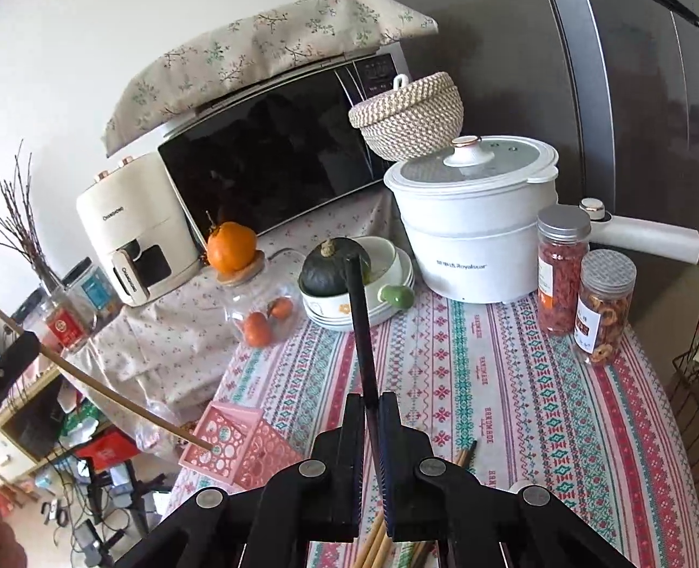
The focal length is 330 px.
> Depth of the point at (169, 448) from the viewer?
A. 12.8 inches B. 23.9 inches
B. 23.9 inches
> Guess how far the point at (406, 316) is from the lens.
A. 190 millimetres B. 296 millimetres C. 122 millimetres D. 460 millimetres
D. 460 millimetres
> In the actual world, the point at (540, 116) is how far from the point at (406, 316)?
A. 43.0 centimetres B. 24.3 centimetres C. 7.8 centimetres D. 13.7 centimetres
A. 43.0 centimetres
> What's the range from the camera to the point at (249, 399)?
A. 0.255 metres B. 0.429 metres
B. 0.429 metres
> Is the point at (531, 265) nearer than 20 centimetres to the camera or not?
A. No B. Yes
A. No
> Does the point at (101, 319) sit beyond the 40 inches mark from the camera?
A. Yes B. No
B. No
